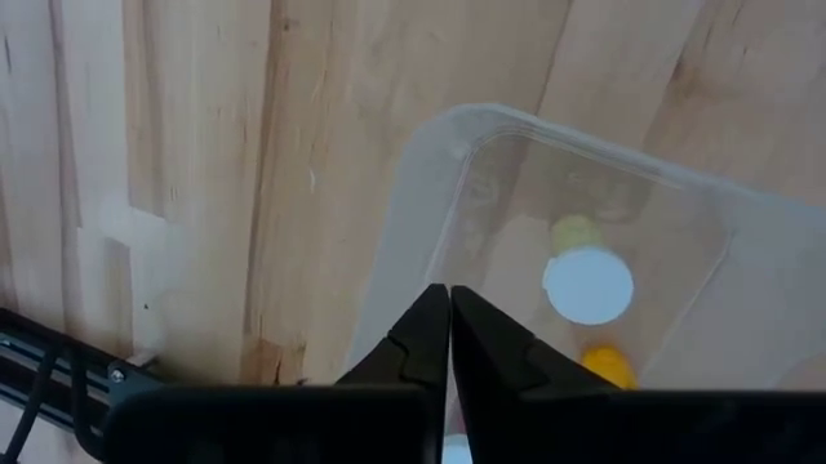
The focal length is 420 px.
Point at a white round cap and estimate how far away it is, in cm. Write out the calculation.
Location: (586, 279)
Opposite edges: (588, 246), (588, 324)
Size in pixels = 324 - 246 = 78 px
True size ~ 2.7 cm
Distance = focal length * true size / size in pixels = 420 * 2.7 / 78 = 14.5 cm
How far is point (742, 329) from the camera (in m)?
0.193
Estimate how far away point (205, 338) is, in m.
0.286
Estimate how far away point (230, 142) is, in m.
0.236
